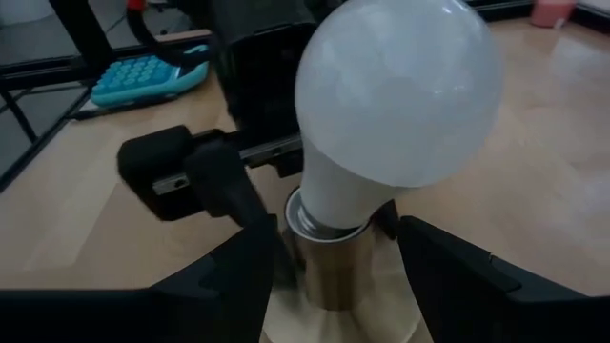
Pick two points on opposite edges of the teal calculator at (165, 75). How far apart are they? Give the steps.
True size ≈ 14.8 cm
Edges: (92, 88), (207, 69)
Size in pixels = √((207 - 92)² + (88 - 69)²) = 117 px
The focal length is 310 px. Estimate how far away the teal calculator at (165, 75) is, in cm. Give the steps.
Depth = focal length · true size / size in pixels = 310 · 14.8 / 117 = 39.2 cm
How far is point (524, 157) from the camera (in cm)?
25.5
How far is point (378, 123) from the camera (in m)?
0.078
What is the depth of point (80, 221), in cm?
25.9
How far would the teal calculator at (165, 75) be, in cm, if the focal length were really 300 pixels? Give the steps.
Depth = focal length · true size / size in pixels = 300 · 14.8 / 117 = 37.9 cm
